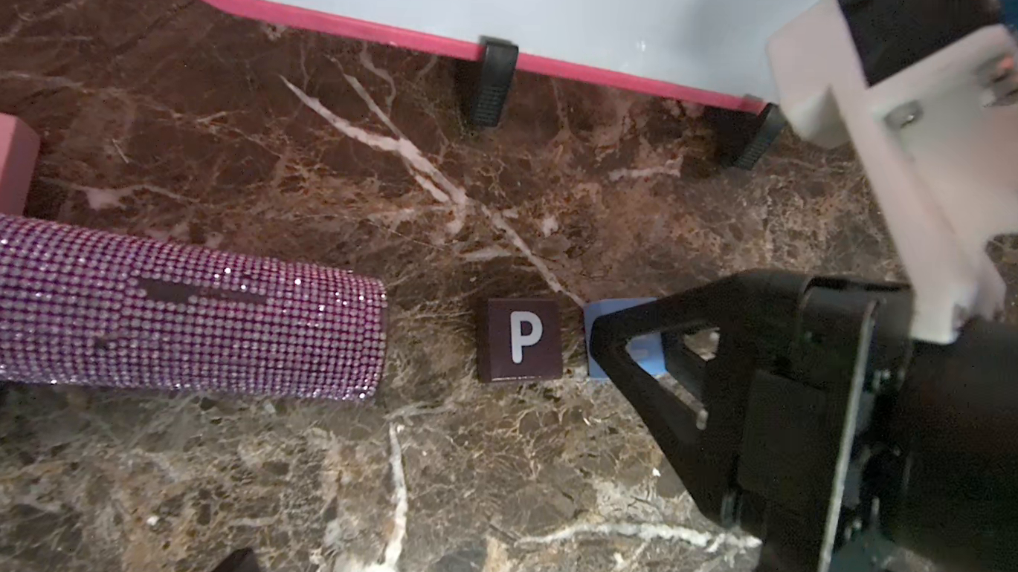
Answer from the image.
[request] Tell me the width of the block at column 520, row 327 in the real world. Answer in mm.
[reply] About 31 mm
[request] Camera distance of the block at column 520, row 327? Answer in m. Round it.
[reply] About 0.19 m
